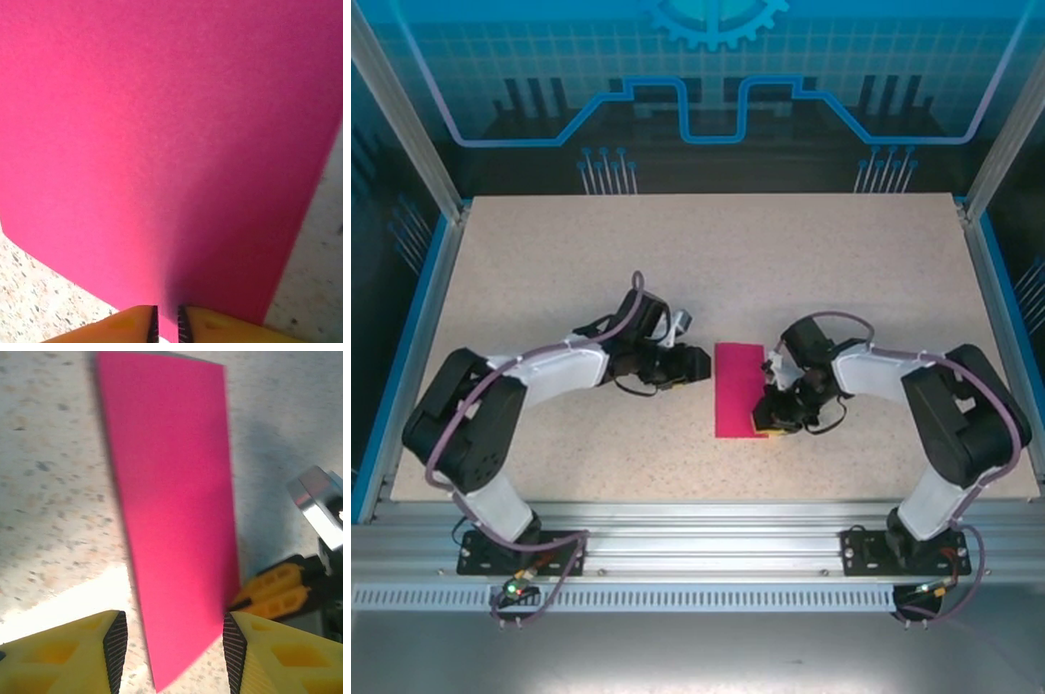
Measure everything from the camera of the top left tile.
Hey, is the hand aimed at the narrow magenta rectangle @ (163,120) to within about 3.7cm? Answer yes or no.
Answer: no
